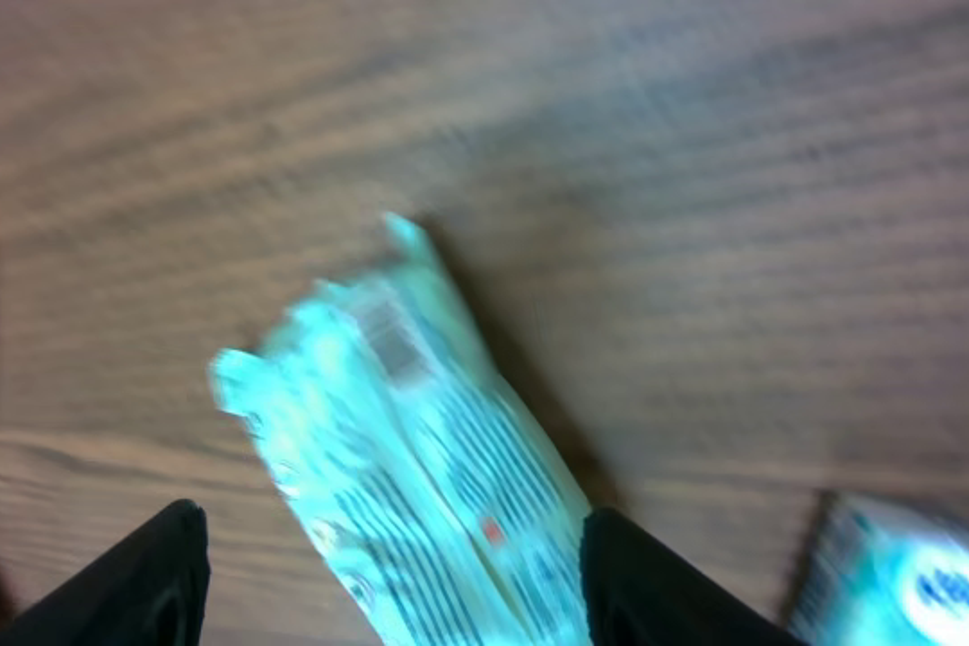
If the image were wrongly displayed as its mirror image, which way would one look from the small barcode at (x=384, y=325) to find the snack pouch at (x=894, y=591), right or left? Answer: Left.
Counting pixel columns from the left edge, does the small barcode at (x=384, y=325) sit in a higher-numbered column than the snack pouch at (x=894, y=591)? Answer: No.
